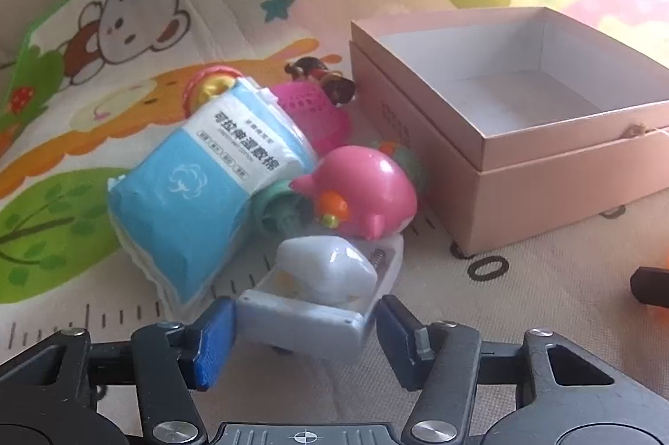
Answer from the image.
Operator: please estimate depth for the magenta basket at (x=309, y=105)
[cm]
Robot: 30.6 centimeters
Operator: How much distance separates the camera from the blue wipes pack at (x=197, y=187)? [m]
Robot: 0.203 meters
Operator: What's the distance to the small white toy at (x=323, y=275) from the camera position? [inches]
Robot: 5.6 inches
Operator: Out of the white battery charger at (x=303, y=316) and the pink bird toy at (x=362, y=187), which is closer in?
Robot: The white battery charger
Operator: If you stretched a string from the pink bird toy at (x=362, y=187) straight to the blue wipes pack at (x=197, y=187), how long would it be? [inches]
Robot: 3.0 inches
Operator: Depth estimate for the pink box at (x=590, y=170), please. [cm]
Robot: 19.0 centimeters
